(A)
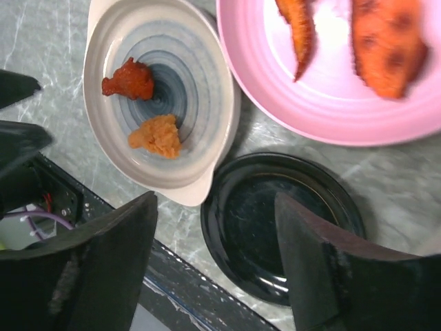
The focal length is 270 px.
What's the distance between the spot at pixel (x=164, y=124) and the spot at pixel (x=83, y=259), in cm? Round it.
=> about 18 centimetres
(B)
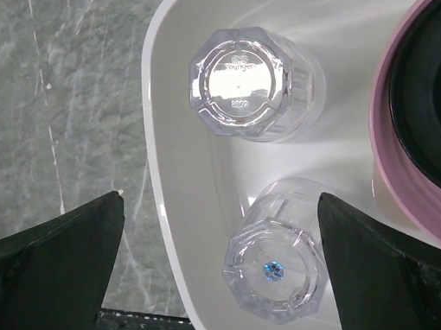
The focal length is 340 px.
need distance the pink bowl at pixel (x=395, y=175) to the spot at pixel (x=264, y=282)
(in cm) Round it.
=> about 11 centimetres
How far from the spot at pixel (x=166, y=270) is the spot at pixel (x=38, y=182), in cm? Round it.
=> about 19 centimetres
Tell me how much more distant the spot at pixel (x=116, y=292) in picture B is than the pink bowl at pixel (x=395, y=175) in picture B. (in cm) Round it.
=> about 16 centimetres
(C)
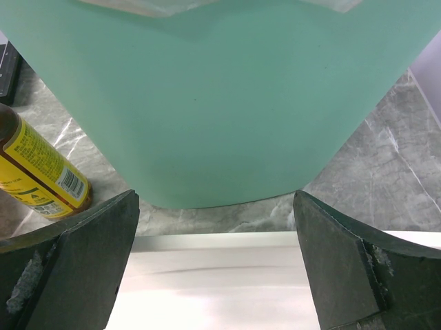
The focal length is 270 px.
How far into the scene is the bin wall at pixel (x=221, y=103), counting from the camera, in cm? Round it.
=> about 11 centimetres
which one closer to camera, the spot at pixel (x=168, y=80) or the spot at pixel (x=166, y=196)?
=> the spot at pixel (x=168, y=80)
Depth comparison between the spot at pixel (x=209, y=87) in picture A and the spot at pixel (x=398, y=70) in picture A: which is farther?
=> the spot at pixel (x=209, y=87) in picture A
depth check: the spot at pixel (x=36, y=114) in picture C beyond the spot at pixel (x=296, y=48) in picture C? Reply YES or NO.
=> YES
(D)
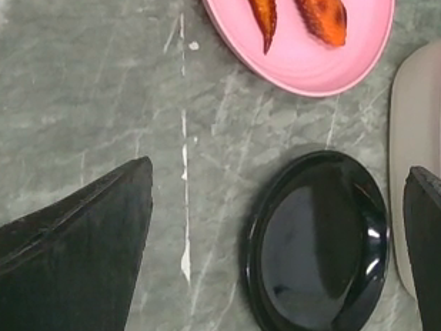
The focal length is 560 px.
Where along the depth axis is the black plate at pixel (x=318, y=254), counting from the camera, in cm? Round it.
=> about 43 centimetres
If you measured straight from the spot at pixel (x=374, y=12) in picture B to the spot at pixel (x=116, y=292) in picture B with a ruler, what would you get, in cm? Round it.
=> about 37 centimetres
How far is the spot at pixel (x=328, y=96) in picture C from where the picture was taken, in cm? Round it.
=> about 12 centimetres
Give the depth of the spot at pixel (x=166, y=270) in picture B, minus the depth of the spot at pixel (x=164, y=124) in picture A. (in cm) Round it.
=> 11 centimetres
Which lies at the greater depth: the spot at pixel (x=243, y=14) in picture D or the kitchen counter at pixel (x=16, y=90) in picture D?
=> the spot at pixel (x=243, y=14) in picture D
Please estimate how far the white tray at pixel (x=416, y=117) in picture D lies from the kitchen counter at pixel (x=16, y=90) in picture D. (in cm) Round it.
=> about 30 centimetres
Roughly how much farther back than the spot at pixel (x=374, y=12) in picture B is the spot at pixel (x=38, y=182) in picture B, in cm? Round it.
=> about 16 centimetres
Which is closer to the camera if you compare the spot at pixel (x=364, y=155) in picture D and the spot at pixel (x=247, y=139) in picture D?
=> the spot at pixel (x=247, y=139) in picture D
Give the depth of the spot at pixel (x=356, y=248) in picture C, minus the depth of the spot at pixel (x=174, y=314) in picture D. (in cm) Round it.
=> -29 centimetres
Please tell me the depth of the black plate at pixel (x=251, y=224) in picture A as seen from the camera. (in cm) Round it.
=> about 26 centimetres
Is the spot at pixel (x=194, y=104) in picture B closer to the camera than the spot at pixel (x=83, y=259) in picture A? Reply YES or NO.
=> NO
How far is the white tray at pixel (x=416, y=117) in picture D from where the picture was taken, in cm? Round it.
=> about 44 centimetres
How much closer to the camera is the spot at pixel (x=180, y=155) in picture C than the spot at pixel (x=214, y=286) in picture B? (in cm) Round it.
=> 11 centimetres
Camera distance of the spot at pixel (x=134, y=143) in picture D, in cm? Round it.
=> about 35 centimetres
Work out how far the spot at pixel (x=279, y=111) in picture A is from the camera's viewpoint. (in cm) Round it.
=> about 21 centimetres
